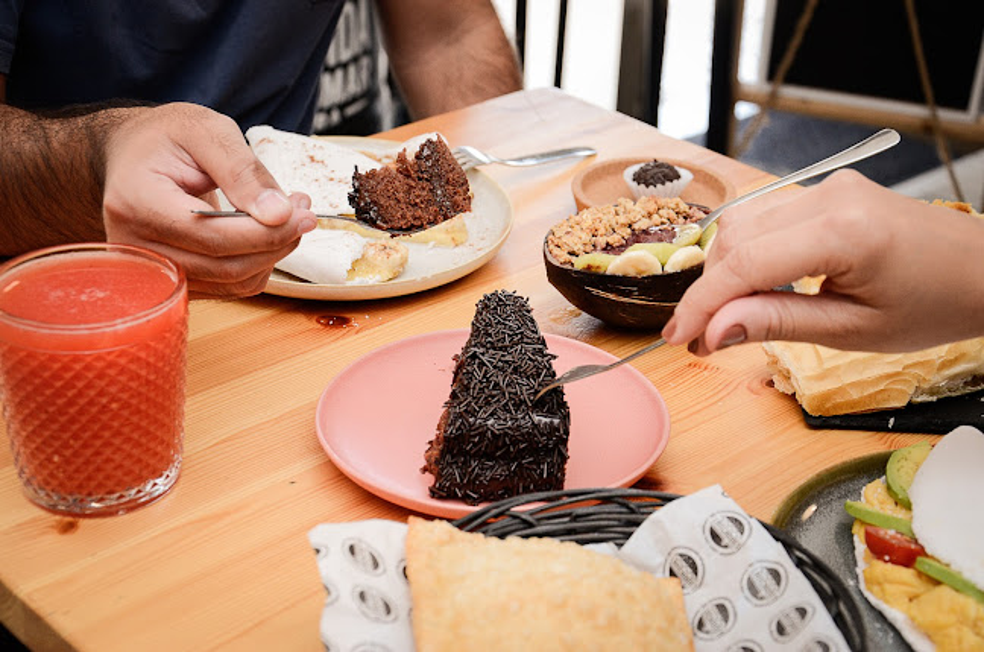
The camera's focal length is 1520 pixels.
Length of the pink plate located at column 415, row 401? Measure in centimeters. Leave out the unit. -> 20.6
Distance from camera: which is greater, the dark wooden bowl located at column 621, row 294 or the metal fork located at column 328, row 216? -> metal fork
What's the grasp width for the chocolate cake slice located at column 500, row 411? Measure in centimeters. Leave out the unit. -> 6.8
Could you tell me how long the chocolate cake slice located at column 500, row 411 is in the real world? Measure in centimeters. Leave out the unit. -> 11.3
